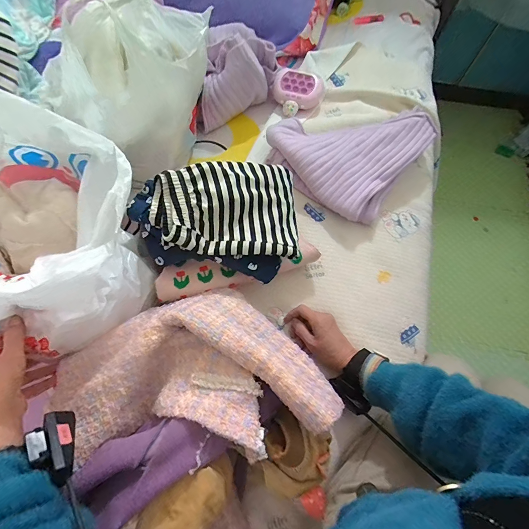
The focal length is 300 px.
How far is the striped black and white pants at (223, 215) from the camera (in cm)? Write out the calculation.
Edge pixels: (149, 211), (296, 215)
Real span ≈ 23.9 cm
Span in the image = √((296 - 149)² + (215 - 211)²) = 147 px
Distance = focal length × real span / span in the image = 300 × 23.9 / 147 = 48.8 cm
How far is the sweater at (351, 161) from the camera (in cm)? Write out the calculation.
Edge pixels: (267, 142), (436, 131)
Real span ≈ 37.7 cm
Span in the image = √((436 - 267)² + (142 - 131)²) = 169 px
Distance = focal length × real span / span in the image = 300 × 37.7 / 169 = 66.9 cm
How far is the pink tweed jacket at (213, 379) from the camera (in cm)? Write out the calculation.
Edge pixels: (46, 406), (343, 406)
Real span ≈ 40.6 cm
Span in the image = 343 - 46 = 297 px
Distance = focal length × real span / span in the image = 300 × 40.6 / 297 = 41.0 cm
